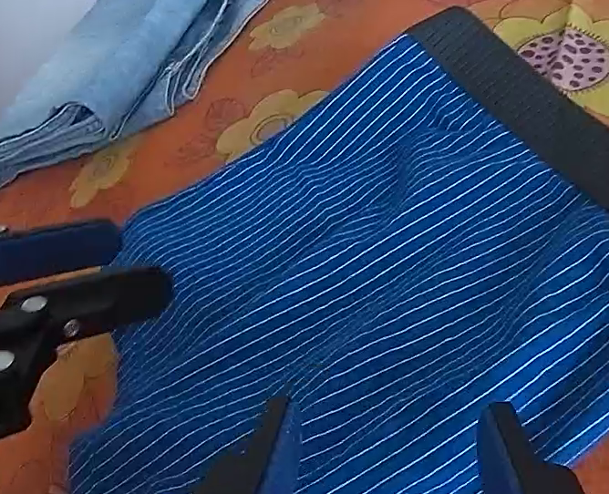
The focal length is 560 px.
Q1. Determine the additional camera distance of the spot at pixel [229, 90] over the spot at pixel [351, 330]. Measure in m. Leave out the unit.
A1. 0.185

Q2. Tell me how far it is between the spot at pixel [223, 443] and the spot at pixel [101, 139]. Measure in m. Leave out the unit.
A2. 0.266

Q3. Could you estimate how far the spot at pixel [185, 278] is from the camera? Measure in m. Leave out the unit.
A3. 0.237

